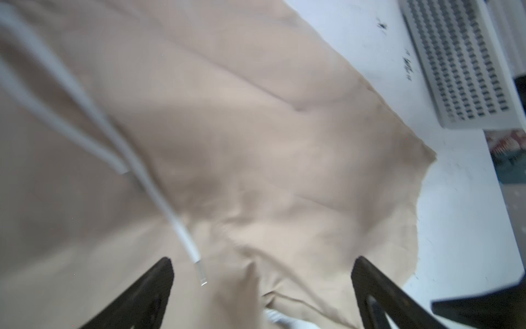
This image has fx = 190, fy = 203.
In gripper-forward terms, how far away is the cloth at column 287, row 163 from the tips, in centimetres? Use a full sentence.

In the pointing direction, the distance still to close between the jaws and the cloth at column 287, row 163 is 12.2 cm.

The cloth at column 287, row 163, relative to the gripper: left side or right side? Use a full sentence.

The lateral correction needed for the cloth at column 287, row 163 is to the right.

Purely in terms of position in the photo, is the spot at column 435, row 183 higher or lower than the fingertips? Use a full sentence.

The spot at column 435, row 183 is higher in the photo.

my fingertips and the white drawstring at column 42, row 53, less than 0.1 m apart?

No.

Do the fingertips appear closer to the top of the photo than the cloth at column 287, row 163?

No.

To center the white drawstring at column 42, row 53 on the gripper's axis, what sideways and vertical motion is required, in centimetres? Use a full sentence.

Aligning the claw with the white drawstring at column 42, row 53 in the gripper's frame takes 16.6 cm to the left and 9.3 cm up.

